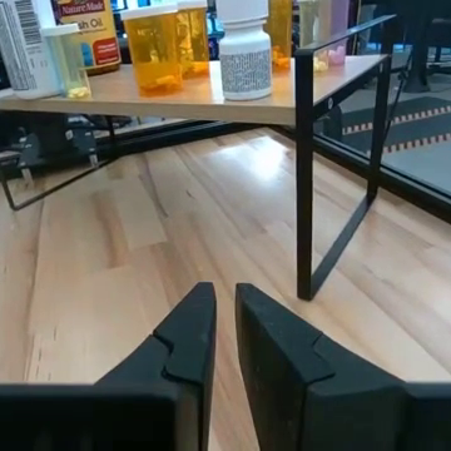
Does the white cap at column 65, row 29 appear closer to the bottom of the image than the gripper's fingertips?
No

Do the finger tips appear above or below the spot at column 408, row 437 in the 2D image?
Above

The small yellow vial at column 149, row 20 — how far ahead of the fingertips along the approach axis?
Around 10.0 in

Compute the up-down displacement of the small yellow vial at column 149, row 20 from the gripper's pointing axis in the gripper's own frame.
Up: 3.7 in

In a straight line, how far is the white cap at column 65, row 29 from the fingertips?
Around 13.4 in

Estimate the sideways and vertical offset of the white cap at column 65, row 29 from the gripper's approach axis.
Left: 4.8 in, then up: 3.7 in

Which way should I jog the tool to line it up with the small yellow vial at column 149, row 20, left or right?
Left

